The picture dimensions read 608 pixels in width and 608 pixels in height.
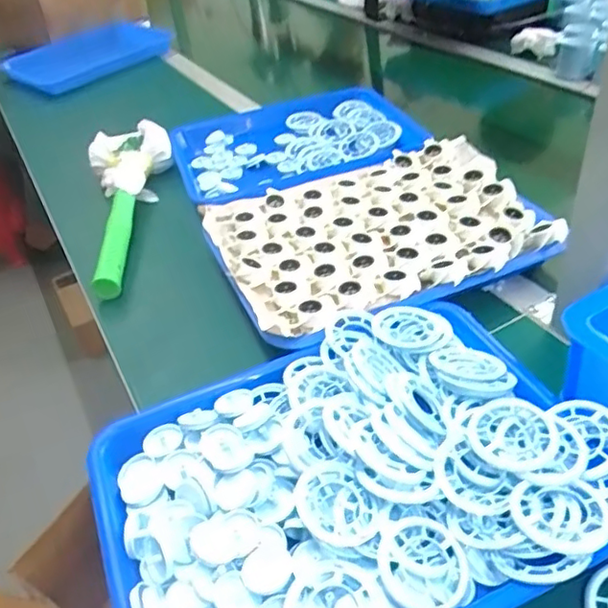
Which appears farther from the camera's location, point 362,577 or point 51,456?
point 51,456

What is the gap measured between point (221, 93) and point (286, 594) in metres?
1.297

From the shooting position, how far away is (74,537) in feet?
3.263

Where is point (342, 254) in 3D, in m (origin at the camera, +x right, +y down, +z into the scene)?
(0.039, -0.050, 0.608)

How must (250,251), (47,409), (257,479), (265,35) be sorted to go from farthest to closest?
1. (265,35)
2. (47,409)
3. (250,251)
4. (257,479)

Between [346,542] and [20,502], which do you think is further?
[20,502]

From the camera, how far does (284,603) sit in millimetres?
361

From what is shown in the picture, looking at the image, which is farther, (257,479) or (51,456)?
(51,456)

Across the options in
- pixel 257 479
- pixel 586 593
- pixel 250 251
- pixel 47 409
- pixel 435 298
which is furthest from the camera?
pixel 47 409

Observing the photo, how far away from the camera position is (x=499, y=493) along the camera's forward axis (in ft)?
1.281

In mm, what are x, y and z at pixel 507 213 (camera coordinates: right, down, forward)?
(212, -94, 625)

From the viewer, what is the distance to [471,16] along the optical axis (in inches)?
45.13

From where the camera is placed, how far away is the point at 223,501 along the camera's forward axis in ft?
1.368

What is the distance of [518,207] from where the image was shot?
0.637 meters

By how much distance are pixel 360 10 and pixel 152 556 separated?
1.427m

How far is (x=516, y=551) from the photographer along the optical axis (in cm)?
35.9

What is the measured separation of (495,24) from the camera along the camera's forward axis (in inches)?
45.26

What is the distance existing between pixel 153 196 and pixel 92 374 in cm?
87.7

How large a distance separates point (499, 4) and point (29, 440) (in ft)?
4.869

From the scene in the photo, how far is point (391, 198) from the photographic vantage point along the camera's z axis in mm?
680

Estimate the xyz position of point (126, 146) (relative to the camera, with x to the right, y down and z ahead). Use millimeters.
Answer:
(-248, -220, 839)

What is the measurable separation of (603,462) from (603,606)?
0.277 ft

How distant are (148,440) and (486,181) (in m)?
0.460
